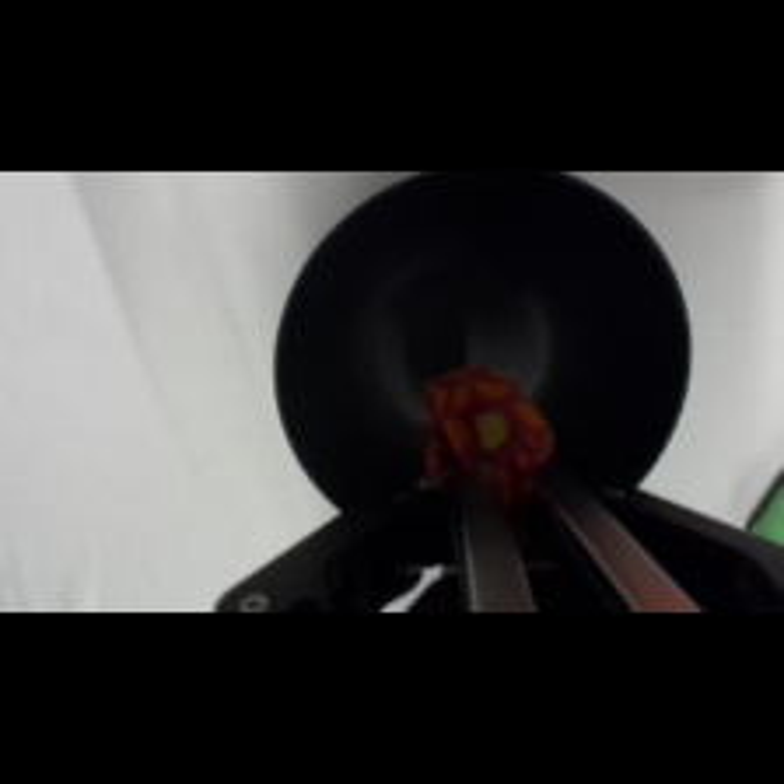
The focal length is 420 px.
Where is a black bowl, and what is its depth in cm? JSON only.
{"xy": [351, 386], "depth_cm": 23.0}
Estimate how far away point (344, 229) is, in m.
0.17
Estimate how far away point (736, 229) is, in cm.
21.3
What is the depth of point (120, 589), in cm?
29.6
